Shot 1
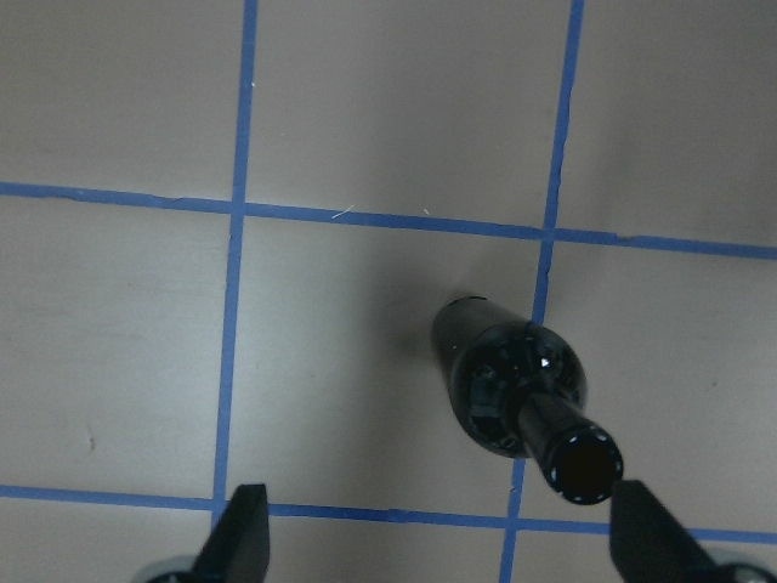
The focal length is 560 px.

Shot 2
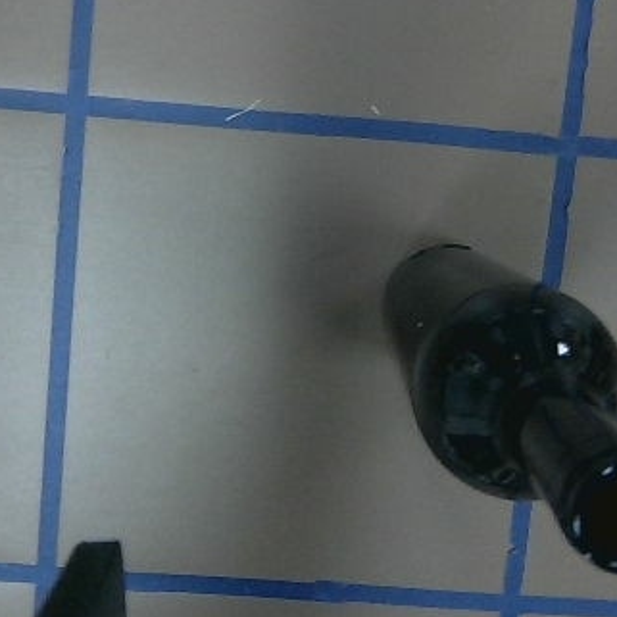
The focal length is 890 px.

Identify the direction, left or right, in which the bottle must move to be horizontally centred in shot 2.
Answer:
left
